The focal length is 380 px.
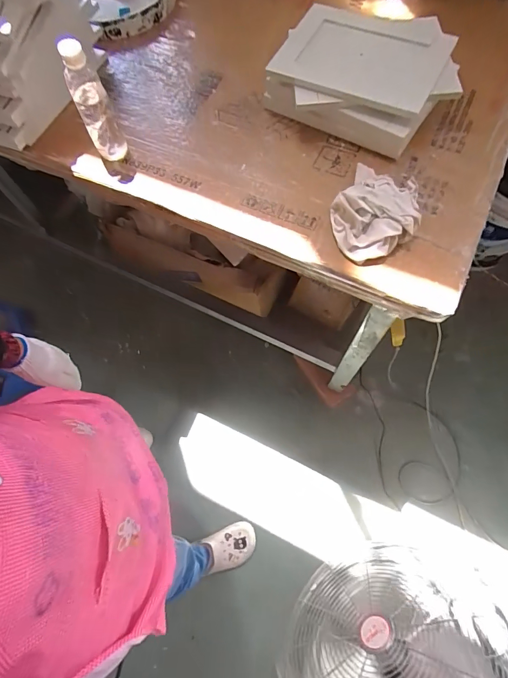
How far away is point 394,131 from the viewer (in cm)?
63.5

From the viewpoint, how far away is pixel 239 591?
1129mm

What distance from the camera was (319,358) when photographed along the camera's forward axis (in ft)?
3.58

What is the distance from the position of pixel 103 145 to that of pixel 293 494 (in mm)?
1069

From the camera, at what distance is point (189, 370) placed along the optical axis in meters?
1.33

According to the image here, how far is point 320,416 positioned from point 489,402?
56.7 cm

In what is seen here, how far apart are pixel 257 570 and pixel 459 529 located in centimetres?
60.9

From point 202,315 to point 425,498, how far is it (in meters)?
0.91

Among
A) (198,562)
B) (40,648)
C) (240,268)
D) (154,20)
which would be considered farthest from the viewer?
(240,268)

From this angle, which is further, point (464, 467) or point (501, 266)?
point (501, 266)

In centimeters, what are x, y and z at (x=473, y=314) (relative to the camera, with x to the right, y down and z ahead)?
(74.9, -8.4, 130.3)

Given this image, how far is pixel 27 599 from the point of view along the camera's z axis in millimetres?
316

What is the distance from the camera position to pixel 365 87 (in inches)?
27.85

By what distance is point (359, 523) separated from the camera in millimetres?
1149

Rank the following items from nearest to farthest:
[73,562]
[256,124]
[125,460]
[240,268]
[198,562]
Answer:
[73,562] < [125,460] < [256,124] < [198,562] < [240,268]

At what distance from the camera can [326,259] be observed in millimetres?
610

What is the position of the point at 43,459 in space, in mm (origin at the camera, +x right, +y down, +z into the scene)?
(-224, 129, 406)

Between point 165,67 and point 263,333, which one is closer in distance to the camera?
point 165,67

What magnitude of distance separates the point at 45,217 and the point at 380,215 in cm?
104.7

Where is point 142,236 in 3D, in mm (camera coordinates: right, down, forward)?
(-338, -312, 1154)

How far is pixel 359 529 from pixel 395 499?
0.473 ft

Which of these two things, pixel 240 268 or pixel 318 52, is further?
pixel 240 268

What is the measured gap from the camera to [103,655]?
42.3 centimetres
